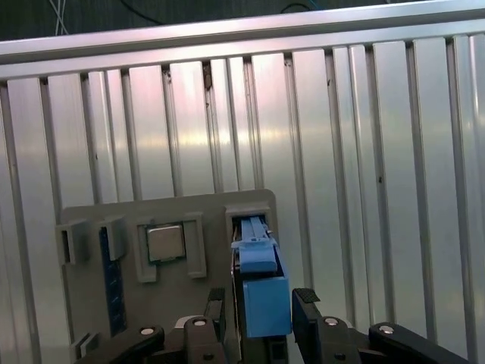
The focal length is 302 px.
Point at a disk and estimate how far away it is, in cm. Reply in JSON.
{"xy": [262, 281], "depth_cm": 13.6}
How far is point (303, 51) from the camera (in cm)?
29.1
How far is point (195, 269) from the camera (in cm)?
28.1
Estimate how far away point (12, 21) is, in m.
1.118
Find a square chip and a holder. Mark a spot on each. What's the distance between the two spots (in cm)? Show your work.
Square chip: at (165, 243), depth ≈ 27.8 cm
Holder: at (182, 216), depth ≈ 28.1 cm
Gap in the image plane ≈ 2.9 cm
Depth gap = 28.1 − 27.8 = 0.3 cm
Total distance = √(gap in the image plane² + depth gap²) = √(2.9² + 0.3²) = 2.9 cm
